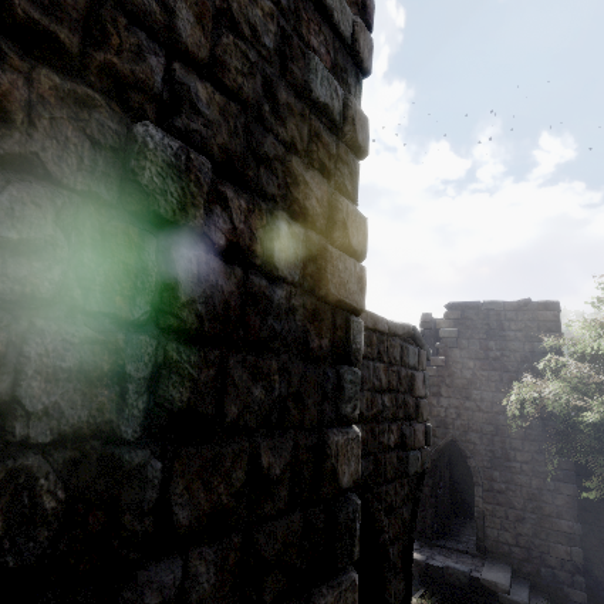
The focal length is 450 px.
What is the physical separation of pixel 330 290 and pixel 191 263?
49.2 inches

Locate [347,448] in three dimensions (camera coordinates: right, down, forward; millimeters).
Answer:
(273, 939, 3192)

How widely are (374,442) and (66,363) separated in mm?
5844

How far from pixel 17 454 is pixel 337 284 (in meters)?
2.18

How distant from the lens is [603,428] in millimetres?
13410

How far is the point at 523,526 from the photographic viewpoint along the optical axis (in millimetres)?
19244

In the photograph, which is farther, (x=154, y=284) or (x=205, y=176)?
(x=205, y=176)

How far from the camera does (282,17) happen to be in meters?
2.70

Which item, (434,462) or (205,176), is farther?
(434,462)

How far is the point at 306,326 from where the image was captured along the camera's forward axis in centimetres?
288

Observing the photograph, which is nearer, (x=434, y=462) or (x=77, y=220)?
(x=77, y=220)

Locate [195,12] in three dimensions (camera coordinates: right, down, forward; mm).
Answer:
(-511, -1400, 1998)

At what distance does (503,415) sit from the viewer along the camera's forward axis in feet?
65.7

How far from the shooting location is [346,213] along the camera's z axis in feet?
10.8

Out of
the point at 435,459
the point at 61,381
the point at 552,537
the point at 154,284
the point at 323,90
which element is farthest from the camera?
the point at 435,459

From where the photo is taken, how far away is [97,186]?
5.06ft

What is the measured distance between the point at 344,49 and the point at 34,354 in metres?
3.33

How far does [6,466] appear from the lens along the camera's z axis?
1.30 metres

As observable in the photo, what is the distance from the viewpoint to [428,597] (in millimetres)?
17256

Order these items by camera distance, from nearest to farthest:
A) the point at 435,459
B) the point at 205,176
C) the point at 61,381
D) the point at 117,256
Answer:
the point at 61,381 < the point at 117,256 < the point at 205,176 < the point at 435,459

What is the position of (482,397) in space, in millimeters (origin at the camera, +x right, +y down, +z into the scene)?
(7204, 3732, 20418)

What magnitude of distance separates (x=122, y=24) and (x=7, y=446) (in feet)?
5.18

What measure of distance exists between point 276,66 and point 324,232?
112 cm
